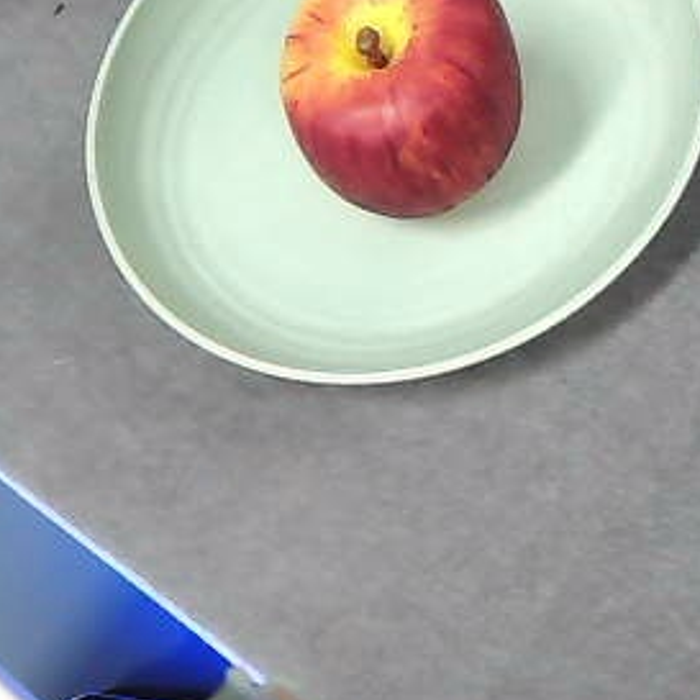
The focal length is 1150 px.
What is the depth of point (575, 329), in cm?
35.6
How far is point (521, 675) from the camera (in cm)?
32.9
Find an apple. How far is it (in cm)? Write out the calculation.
Location: (401, 80)
Opposite edges: (282, 93), (519, 69)
Apparent span = √((519 - 282)² + (93 - 69)²) = 238 px
True span ≈ 6.9 cm
Depth = focal length · true span / apparent span = 1150 · 6.9 / 238 = 33.3 cm
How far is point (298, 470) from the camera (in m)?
0.366
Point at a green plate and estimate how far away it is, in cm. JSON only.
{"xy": [293, 283], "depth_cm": 38.4}
